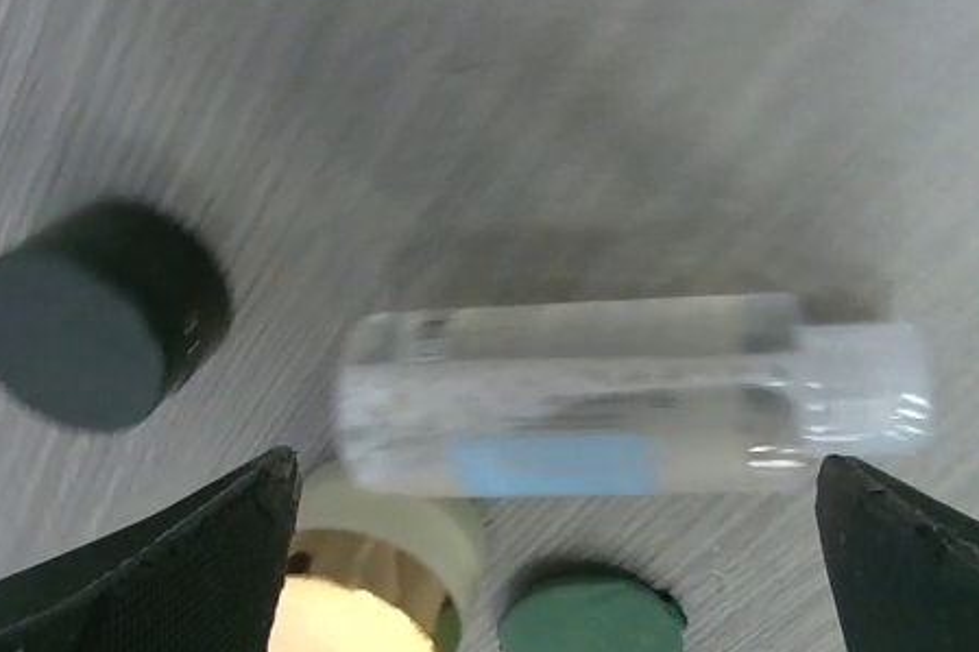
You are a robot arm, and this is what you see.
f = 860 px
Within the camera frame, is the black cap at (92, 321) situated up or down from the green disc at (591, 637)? up
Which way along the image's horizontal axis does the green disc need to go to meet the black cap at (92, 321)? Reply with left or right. left
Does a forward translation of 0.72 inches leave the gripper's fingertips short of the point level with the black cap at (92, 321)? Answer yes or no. yes
